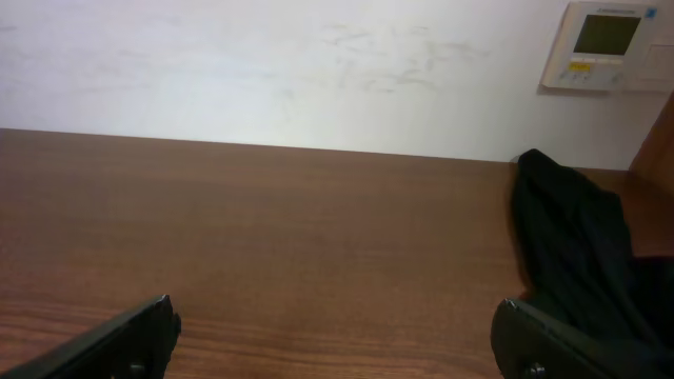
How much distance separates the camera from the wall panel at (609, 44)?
20.7 inches.
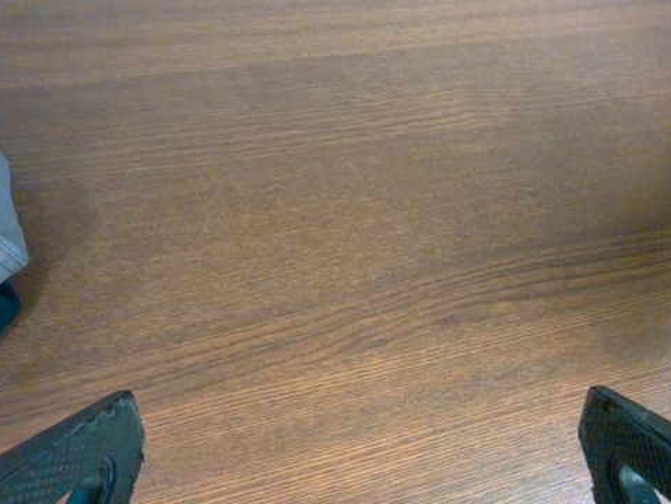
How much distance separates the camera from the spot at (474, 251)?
13.4 inches.
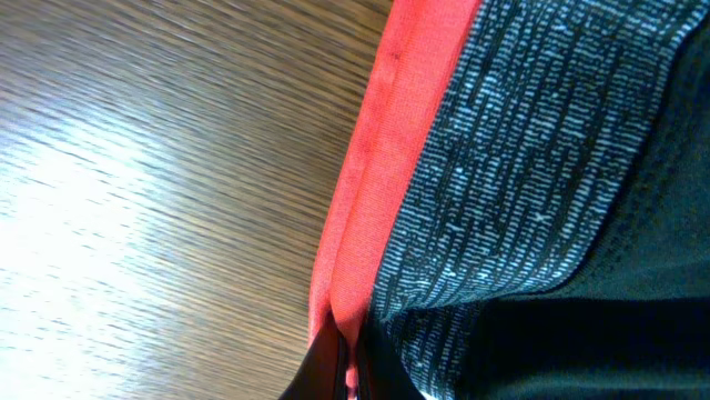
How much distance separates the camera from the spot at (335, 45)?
2.8 inches.
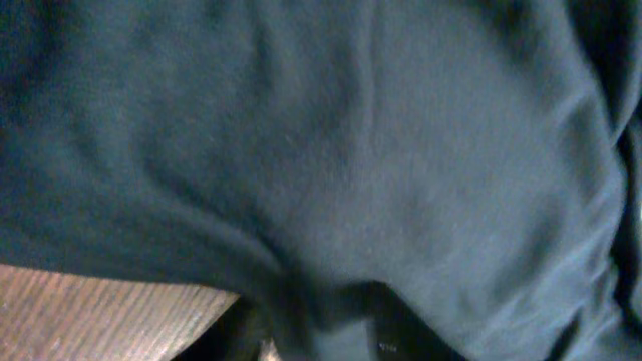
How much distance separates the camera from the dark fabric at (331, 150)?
3.3 inches.
